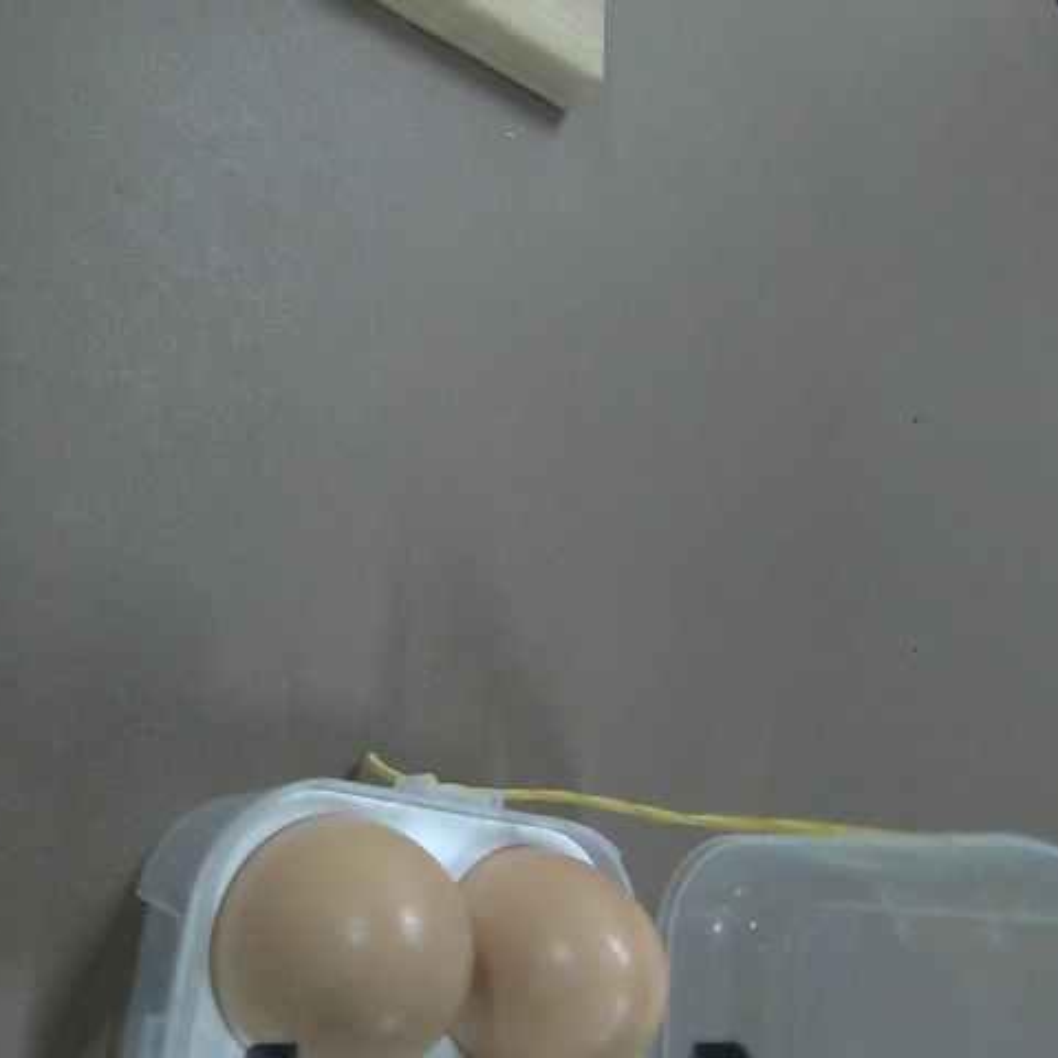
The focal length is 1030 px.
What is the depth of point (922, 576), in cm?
38.8
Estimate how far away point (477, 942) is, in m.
0.19
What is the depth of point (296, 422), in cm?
24.1
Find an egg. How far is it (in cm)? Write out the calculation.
Location: (342, 935)
Edge pixels: (212, 936), (470, 936)
Apparent size = 470 - 212 = 258 px
Real size ≈ 4.2 cm
Distance = focal length * real size / apparent size = 1030 * 4.2 / 258 = 16.8 cm
